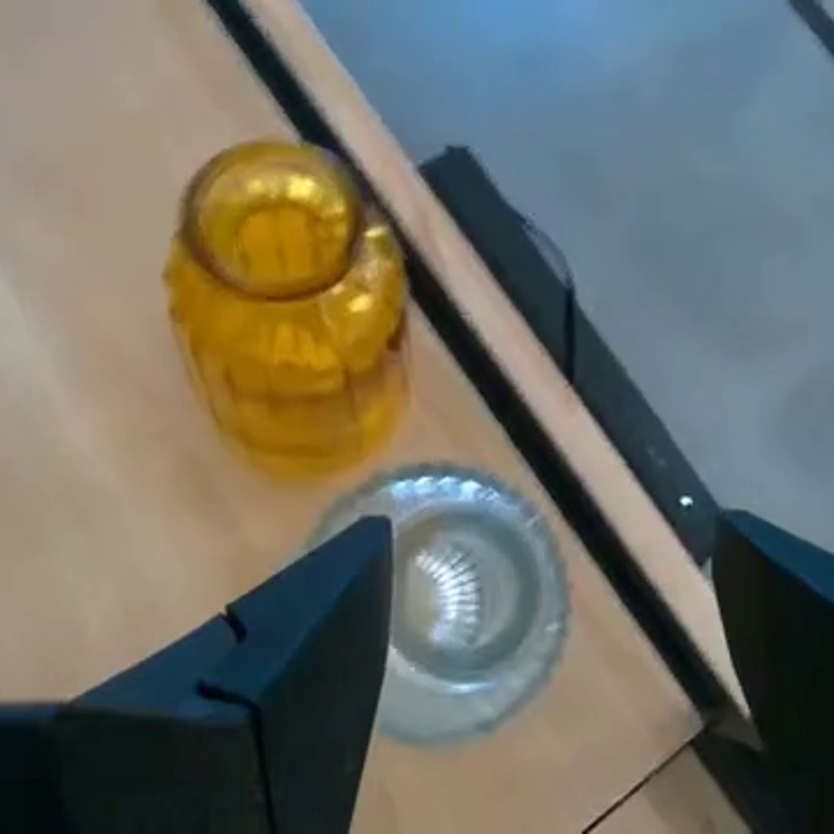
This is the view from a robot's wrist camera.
[request] With respect to the gripper, is the yellow vase at pixel (288,288) located on the left or on the right?
[reply] Left.
[request] gripper pushed 0.023 metres where it points... still short of the yellow vase at pixel (288,288)? Yes or no?
[reply] Yes.
[request] In the wrist-mounted camera's picture, how far above or below the tool's aim does the yellow vase at pixel (288,288) appear? (in meters) A rough figure will do.
[reply] Up by 0.03 metres.
